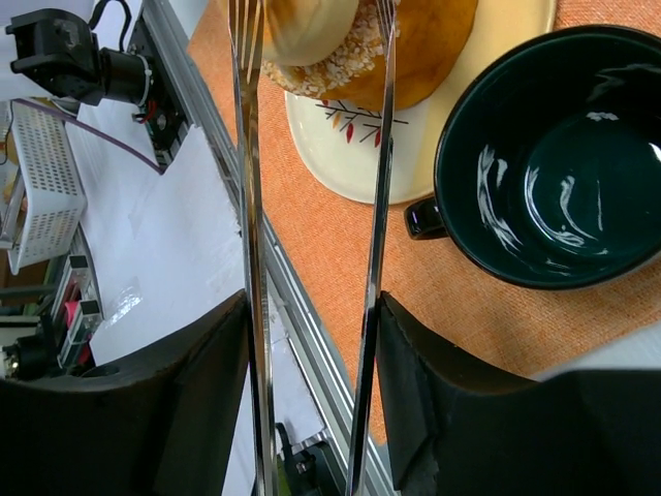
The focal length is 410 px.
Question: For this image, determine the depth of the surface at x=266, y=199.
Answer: Maybe 36.6 centimeters.

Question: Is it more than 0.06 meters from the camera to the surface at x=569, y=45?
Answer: yes

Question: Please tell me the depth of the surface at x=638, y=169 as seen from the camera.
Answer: Roughly 18.0 centimeters.

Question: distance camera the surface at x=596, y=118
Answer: About 18.9 centimeters from the camera.

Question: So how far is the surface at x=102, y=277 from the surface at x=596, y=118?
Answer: Close to 82.4 centimeters.

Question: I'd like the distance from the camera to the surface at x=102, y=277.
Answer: Close to 77.7 centimeters.

